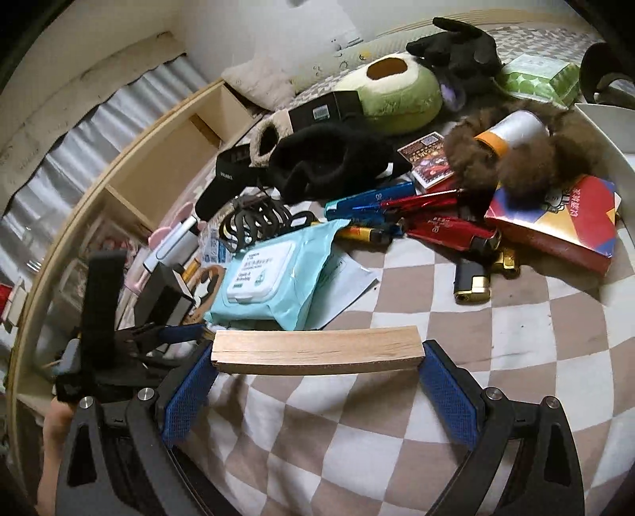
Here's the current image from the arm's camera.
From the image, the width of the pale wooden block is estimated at 2.1 cm.
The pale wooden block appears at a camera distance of 10.4 cm.
